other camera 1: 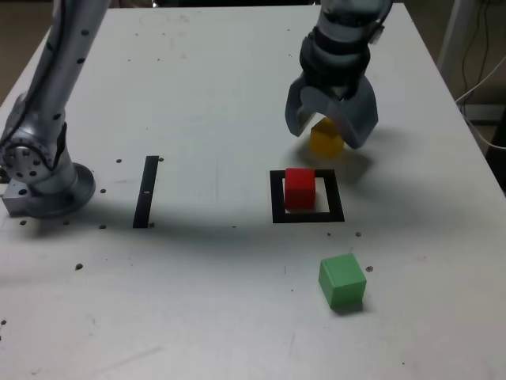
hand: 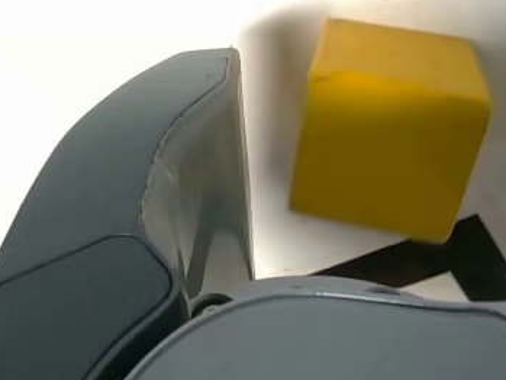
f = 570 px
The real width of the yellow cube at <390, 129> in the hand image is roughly 1.5 in.
